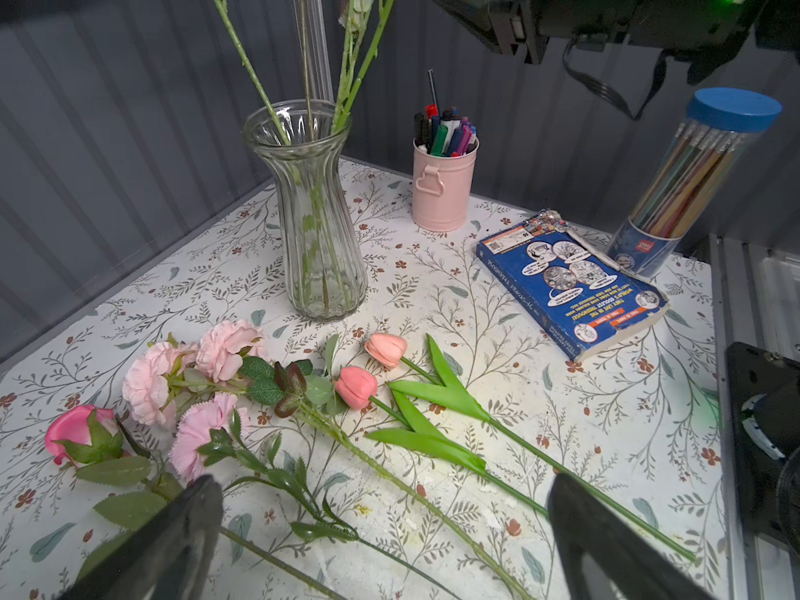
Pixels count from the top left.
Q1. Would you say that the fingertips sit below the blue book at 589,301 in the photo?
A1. yes

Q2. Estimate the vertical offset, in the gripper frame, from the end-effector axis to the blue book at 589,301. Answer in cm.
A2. 9.4 cm down

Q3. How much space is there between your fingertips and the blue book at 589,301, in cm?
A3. 39.4 cm

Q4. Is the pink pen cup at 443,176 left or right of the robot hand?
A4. right

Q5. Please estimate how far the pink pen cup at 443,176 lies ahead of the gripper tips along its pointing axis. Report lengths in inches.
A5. 16.8 in

